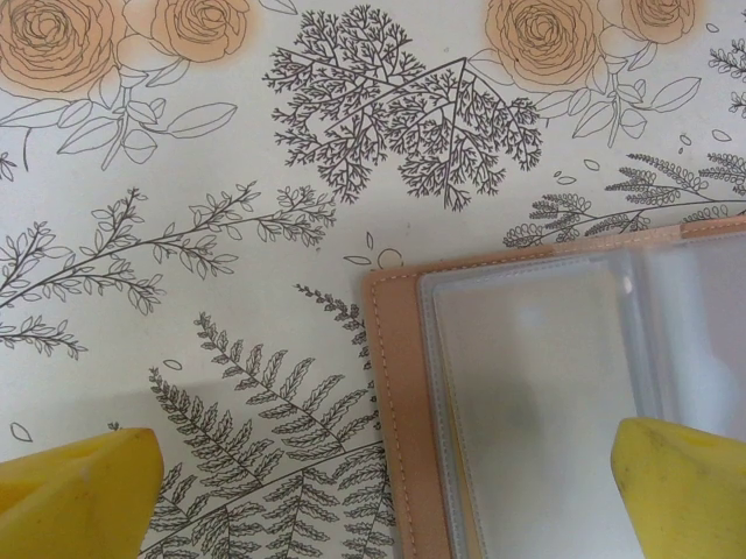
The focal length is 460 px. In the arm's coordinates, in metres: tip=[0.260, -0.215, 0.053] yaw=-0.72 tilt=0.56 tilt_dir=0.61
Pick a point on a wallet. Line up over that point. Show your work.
Wallet: pixel (514, 358)
Where the gripper would land: (365, 410)
Gap right in the picture ≈ 0.042 m
Gap up in the picture ≈ 0.014 m
Picture right, in the arm's axes = (cos(yaw), sin(yaw)) = (cos(-0.72), sin(-0.72)) = (0.752, -0.659)
Picture up, in the arm's axes = (-sin(yaw), cos(yaw)) = (0.659, 0.752)
Move = gap right × picture right + gap up × picture up = 0.042 × (0.752, -0.659) + 0.014 × (0.659, 0.752) = (0.041, -0.017) m
New position = tip + move = (0.260, -0.215) + (0.041, -0.017) = (0.301, -0.232) m
Distance to move = √(0.041² + (-0.017)²) = 0.044 m
Lined up before the move (within 0.02 m)? 0.044 ≥ 0.02, so no
